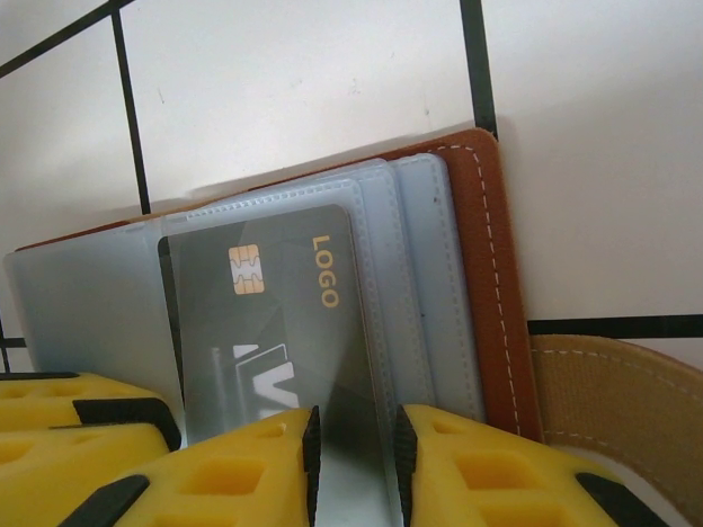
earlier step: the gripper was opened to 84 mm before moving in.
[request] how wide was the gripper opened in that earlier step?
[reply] 84 mm
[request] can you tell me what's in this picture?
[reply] a brown card holder with clear plastic sleeves and a dark bank-style card lies open on a tiled surface, with yellow gripper fingers in front of it.
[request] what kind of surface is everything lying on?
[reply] white tiles with dark grout lines
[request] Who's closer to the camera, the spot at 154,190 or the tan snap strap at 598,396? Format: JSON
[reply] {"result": "tan snap strap at 598,396"}
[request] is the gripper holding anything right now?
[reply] it doesn't look like it's gripping anything, its jaws are apart over the open card holder.
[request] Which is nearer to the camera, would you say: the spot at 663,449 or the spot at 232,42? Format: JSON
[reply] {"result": "spot at 663,449"}
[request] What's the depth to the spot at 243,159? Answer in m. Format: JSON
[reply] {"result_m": 0.113}
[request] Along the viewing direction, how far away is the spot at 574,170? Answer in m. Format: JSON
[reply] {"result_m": 0.080}
